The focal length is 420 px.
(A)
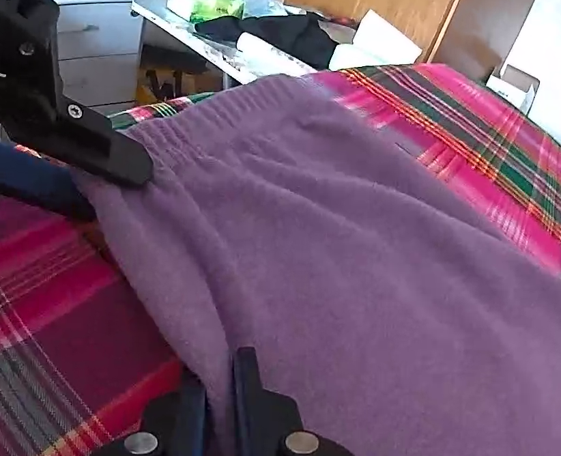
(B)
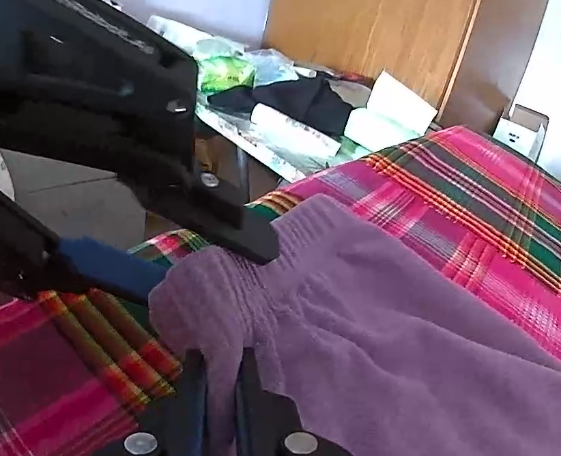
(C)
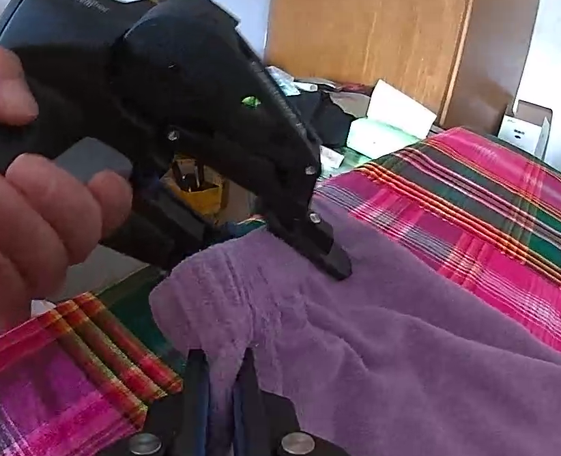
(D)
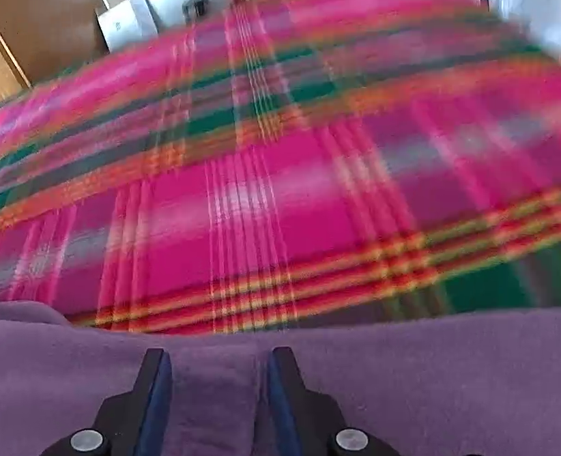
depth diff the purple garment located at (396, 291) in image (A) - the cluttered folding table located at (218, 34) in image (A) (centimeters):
-52.7
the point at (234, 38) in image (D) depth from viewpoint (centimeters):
41.7
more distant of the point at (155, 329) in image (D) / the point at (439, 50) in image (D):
point at (439, 50) in image (D)
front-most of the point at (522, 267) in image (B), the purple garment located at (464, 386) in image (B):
purple garment located at (464, 386) in image (B)
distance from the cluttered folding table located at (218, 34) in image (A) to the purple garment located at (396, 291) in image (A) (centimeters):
66.1
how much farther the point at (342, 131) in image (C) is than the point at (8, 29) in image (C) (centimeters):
67.8
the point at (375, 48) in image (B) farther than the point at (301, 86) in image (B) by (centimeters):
36.3
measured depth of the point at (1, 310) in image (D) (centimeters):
18.5
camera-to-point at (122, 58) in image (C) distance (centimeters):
12.7
